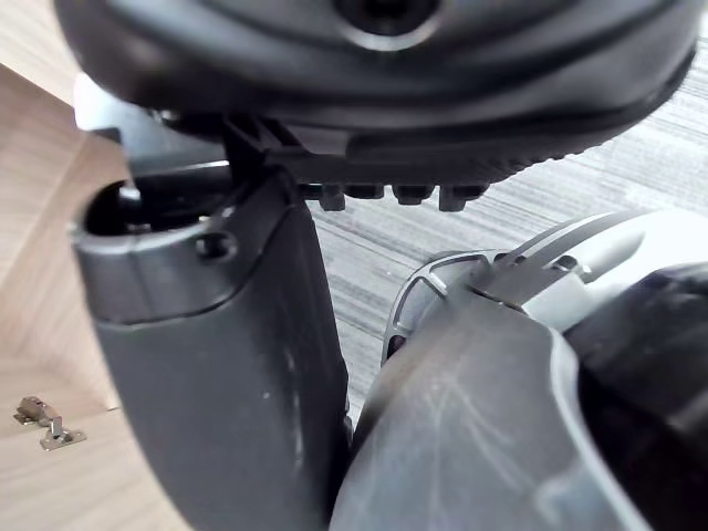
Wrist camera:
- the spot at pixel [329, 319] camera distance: 3 in.
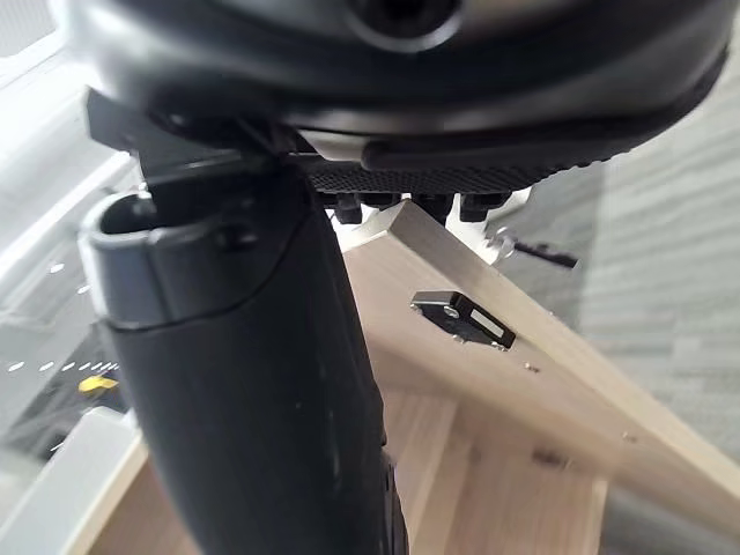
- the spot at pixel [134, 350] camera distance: 2 in.
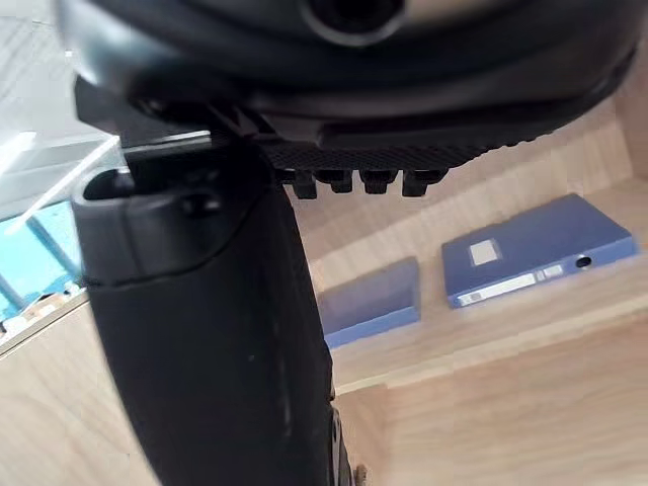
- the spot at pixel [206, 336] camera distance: 2 in.
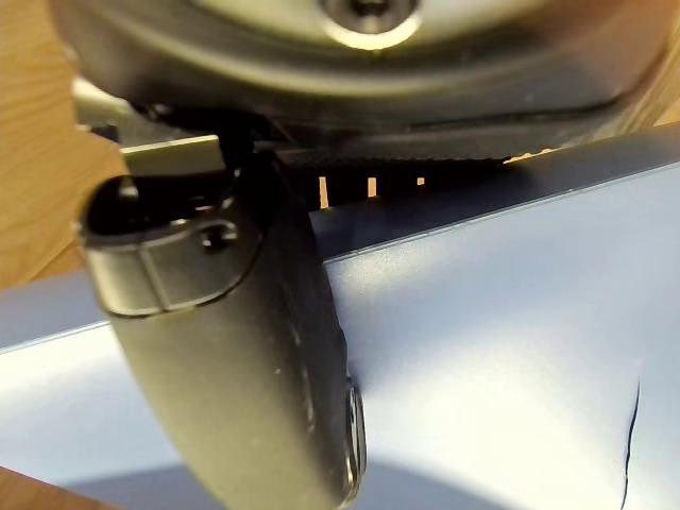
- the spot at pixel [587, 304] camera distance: 4 in.
